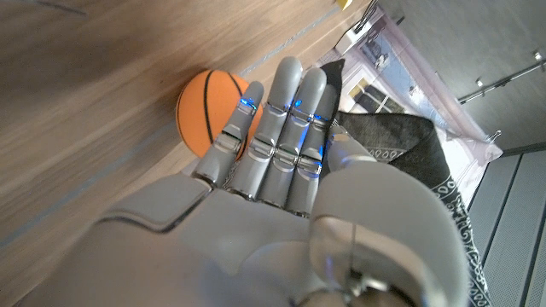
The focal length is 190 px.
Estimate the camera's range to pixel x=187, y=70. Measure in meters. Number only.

0.223

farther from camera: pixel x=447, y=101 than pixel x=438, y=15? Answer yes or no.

no

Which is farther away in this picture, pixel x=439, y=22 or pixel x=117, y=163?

pixel x=439, y=22

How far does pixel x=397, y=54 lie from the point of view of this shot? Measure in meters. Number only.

0.878

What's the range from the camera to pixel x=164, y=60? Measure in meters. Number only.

0.188

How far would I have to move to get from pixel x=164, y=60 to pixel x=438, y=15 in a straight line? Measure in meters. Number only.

2.097

